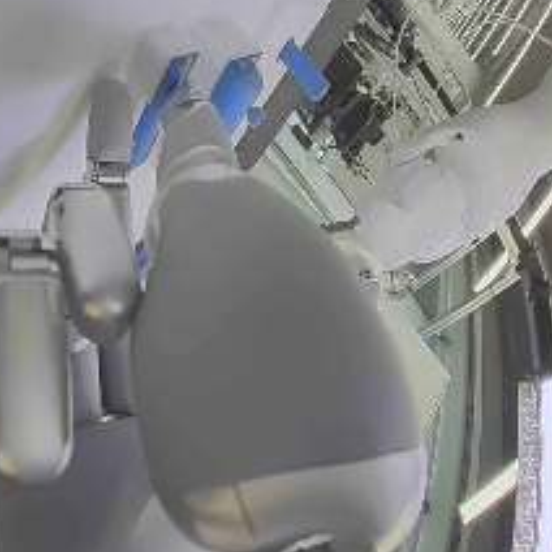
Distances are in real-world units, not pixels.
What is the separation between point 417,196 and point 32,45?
0.361 m

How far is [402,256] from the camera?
0.372 m

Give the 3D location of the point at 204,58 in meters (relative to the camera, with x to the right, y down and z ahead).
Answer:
(-0.026, -0.070, 0.128)

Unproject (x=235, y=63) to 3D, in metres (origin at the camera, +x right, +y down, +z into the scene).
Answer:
(-0.015, -0.075, 0.145)

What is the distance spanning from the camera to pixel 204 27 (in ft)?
0.442

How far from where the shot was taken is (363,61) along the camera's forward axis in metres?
1.771

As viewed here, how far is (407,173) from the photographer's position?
0.365m

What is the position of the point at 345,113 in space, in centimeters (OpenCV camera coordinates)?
(39.8, -67.6, 183.3)

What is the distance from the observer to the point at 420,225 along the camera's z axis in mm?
361

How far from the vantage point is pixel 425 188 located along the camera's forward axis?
357 mm

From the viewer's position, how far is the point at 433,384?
1.556m

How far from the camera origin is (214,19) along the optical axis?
0.455ft

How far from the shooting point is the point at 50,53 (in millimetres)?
72
